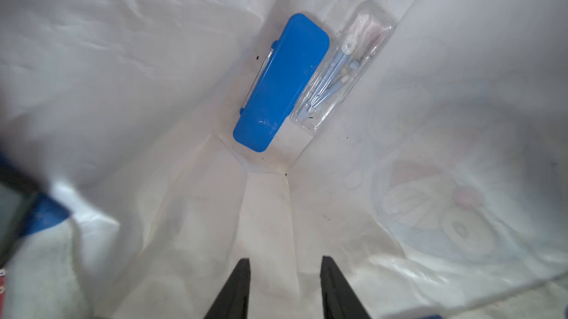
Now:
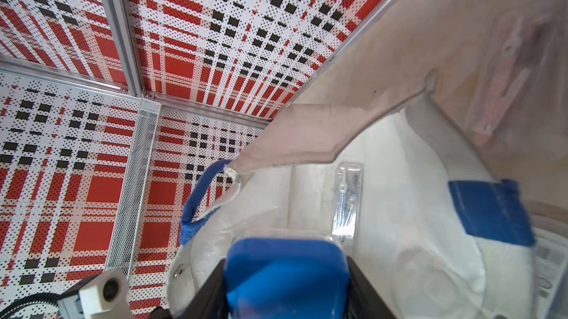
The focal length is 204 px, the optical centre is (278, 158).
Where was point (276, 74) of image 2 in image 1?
out of view
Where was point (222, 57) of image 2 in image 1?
out of view
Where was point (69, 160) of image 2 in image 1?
out of view
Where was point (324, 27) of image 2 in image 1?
out of view
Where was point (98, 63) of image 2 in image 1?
out of view
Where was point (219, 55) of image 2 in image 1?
out of view
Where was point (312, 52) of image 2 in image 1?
out of view
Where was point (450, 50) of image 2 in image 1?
out of view
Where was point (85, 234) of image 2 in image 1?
out of view
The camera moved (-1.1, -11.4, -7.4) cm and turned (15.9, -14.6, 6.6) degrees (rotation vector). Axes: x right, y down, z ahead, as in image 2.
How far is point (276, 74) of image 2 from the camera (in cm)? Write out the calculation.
Match in image 1: out of view, so can't triangulate
Estimated depth ≈ 61.3 cm
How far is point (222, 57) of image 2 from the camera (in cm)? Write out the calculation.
Match in image 1: out of view, so can't triangulate
Estimated depth ≈ 54.6 cm
